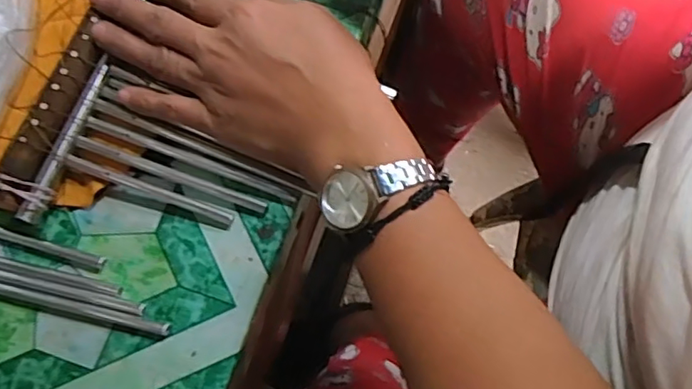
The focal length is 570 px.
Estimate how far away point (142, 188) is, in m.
0.316
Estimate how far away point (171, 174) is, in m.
0.316
